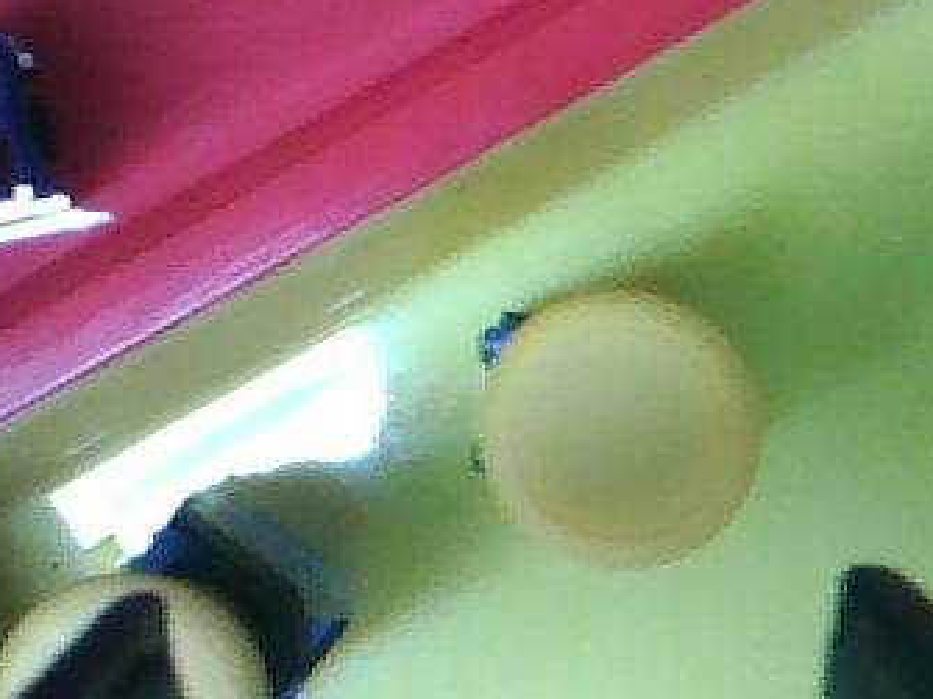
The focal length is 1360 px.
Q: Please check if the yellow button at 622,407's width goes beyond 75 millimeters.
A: no
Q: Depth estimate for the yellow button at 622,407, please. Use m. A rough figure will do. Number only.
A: 0.19
